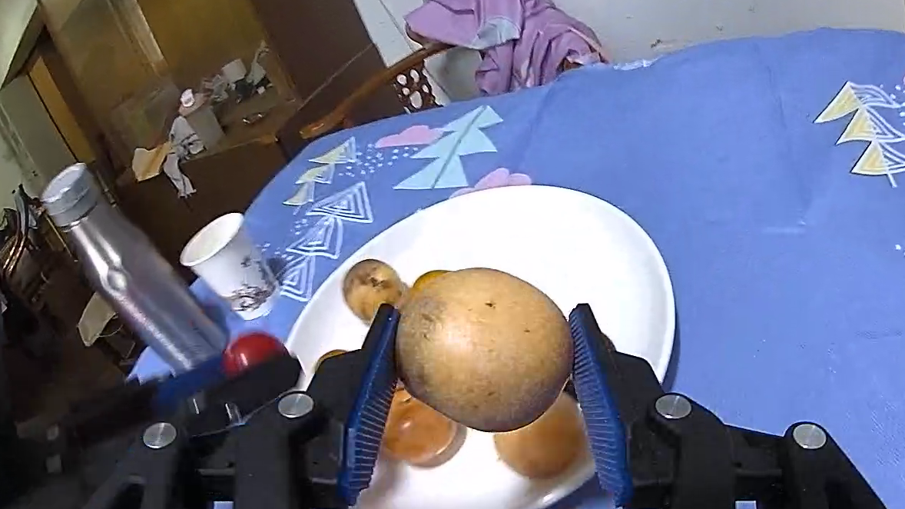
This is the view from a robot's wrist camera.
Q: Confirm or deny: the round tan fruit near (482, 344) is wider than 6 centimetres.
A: nope
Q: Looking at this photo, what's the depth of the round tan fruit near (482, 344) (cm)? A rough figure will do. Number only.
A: 10
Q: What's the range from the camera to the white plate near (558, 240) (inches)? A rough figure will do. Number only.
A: 13
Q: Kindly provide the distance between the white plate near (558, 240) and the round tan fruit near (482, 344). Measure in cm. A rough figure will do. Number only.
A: 23
